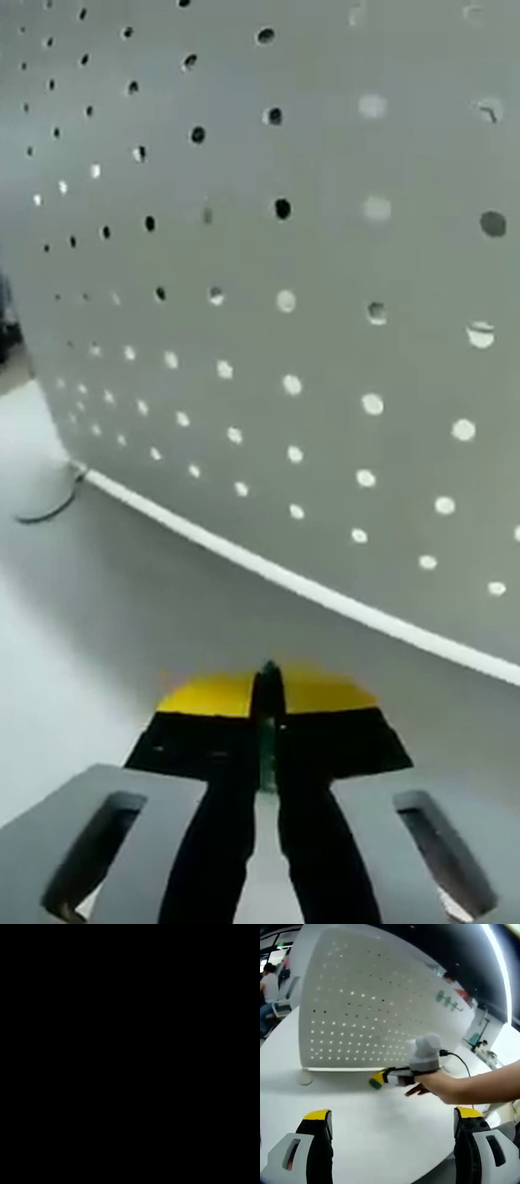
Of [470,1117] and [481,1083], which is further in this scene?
[481,1083]

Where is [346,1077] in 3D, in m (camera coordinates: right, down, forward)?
(-0.130, 0.071, 0.326)

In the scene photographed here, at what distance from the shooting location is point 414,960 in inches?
8.44

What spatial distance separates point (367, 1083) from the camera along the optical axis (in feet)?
1.118

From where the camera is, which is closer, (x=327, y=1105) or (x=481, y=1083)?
(x=481, y=1083)

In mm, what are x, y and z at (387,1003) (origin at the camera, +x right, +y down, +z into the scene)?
(-6, -127, 270)

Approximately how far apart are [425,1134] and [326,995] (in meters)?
0.415

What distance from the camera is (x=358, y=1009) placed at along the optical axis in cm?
25.1

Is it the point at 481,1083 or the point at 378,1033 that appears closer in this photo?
the point at 481,1083

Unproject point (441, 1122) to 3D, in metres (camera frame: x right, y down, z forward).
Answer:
(0.163, 0.218, 0.293)

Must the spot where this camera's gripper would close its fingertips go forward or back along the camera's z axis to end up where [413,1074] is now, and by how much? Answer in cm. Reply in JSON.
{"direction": "forward", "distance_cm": 11.5}

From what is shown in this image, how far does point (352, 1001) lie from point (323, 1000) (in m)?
0.069

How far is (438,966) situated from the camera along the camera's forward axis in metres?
2.115

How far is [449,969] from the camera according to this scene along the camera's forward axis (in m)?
2.461

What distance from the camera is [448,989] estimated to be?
1.029 feet

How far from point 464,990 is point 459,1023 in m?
4.374

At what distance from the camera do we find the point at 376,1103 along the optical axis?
0.289 m

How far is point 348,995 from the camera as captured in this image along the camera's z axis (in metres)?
0.218

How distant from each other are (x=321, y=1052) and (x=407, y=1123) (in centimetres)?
29.8

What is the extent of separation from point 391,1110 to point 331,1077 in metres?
0.196

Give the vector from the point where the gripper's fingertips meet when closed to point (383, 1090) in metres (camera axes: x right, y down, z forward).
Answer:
(-0.018, 0.058, 0.216)

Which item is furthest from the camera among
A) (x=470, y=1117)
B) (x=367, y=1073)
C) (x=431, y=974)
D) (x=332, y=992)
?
(x=367, y=1073)

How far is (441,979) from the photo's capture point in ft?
0.917

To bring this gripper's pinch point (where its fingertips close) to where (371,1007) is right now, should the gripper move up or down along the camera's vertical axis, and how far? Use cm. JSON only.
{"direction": "up", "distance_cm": 16.5}

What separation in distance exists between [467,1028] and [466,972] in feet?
10.925

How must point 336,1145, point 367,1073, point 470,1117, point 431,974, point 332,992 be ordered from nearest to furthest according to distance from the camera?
point 470,1117, point 336,1145, point 332,992, point 431,974, point 367,1073

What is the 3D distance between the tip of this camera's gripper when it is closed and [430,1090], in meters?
0.129
